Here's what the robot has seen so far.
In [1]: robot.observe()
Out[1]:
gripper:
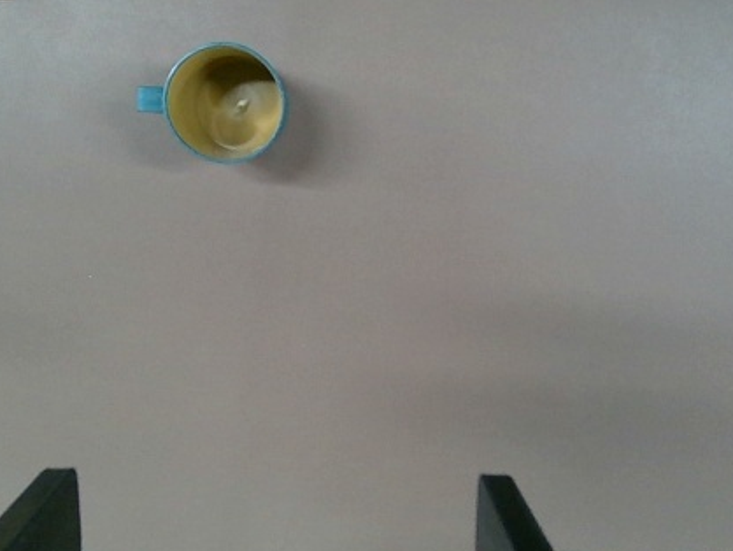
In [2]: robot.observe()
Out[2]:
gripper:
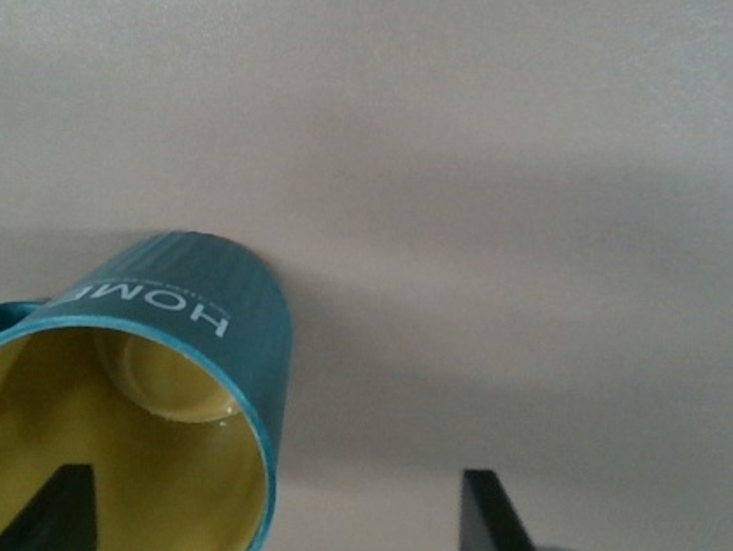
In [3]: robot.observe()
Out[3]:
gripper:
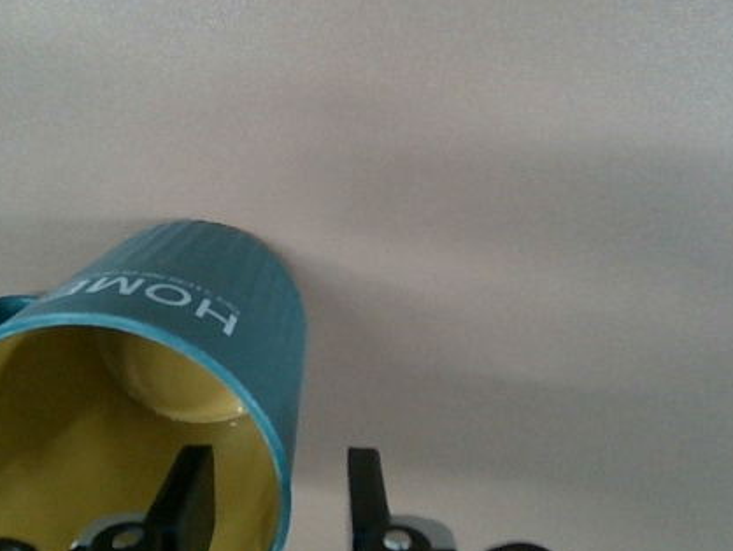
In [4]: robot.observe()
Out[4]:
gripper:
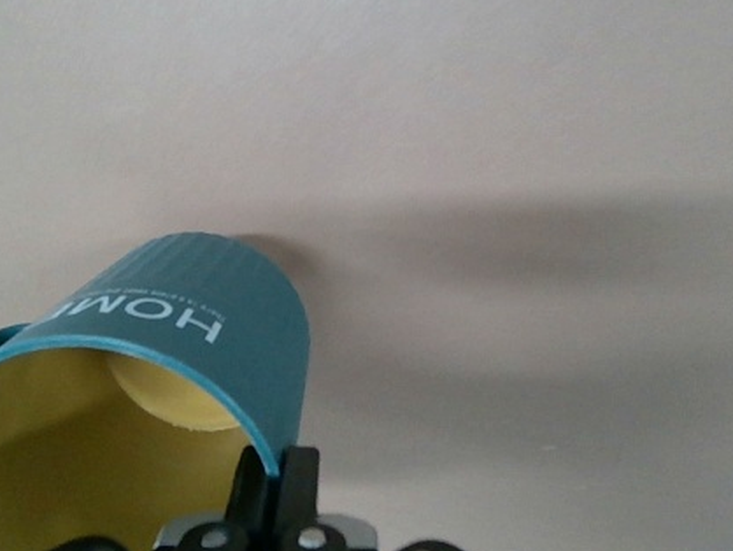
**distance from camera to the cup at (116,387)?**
Around 0.231 m

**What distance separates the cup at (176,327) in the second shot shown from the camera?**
Around 0.157 m

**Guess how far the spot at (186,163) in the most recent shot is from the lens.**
Around 0.252 m

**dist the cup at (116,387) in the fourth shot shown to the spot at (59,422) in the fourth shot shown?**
Around 0.037 m

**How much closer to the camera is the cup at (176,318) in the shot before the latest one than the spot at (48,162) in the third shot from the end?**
0.090 m

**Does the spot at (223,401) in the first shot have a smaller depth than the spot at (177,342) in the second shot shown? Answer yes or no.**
No

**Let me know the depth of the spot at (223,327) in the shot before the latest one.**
Around 0.149 m

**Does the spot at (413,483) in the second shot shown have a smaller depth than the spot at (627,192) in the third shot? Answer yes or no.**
No

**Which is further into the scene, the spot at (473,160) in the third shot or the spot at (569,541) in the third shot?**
The spot at (569,541) in the third shot

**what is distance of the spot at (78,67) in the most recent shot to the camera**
Around 0.245 m

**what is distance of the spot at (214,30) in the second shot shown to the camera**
Around 0.220 m

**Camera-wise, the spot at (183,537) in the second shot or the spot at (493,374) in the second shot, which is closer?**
The spot at (183,537) in the second shot

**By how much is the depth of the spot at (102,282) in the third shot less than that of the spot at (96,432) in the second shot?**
0.077 m

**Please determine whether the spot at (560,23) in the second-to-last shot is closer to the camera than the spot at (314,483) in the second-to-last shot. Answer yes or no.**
Yes

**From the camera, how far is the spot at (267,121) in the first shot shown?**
Around 0.546 m

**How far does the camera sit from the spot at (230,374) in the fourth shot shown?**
Around 0.142 m

